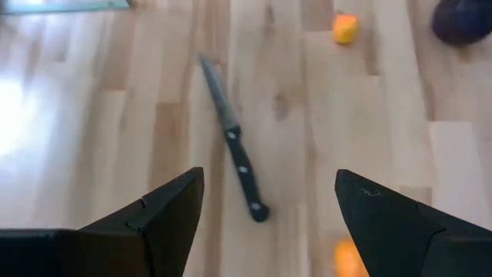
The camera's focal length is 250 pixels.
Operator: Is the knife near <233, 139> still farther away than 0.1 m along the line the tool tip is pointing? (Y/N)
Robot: Y
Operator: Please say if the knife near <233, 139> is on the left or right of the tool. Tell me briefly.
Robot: Confirmed: left.
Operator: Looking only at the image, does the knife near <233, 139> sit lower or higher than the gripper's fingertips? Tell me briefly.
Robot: In the image, the knife near <233, 139> appears higher than the gripper's fingertips.
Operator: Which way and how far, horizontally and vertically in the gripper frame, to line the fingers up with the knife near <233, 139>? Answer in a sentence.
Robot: You'd move 0.027 m to the left and 0.036 m down.
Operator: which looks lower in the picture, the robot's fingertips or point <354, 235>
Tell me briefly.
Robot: Point <354, 235> is lower in the picture.
